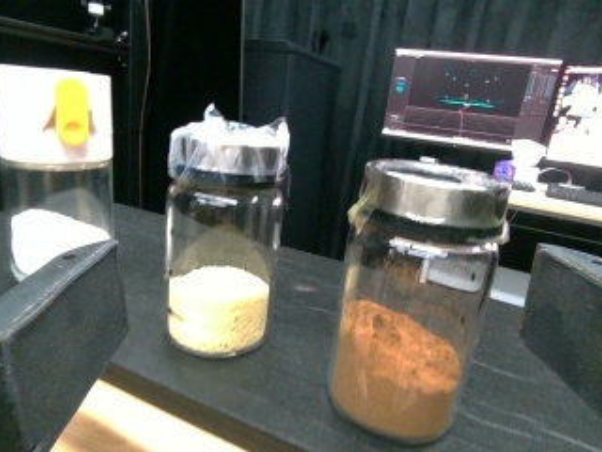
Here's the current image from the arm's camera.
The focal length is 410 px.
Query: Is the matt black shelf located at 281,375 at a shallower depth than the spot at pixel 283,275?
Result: Yep
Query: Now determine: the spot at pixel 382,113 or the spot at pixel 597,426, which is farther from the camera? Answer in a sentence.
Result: Between the spot at pixel 382,113 and the spot at pixel 597,426, the greater distance from the camera belongs to the spot at pixel 382,113.
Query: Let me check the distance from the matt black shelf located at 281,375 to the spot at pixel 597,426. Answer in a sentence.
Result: The 3D distance between the matt black shelf located at 281,375 and the spot at pixel 597,426 comes to 147 mm.
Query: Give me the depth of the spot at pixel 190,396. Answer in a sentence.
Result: The range from the camera to the spot at pixel 190,396 is 177 mm.
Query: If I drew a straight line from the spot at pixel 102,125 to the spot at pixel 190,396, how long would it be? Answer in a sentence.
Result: The Euclidean distance from the spot at pixel 102,125 to the spot at pixel 190,396 measures 156 mm.
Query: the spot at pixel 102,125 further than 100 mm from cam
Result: Yep
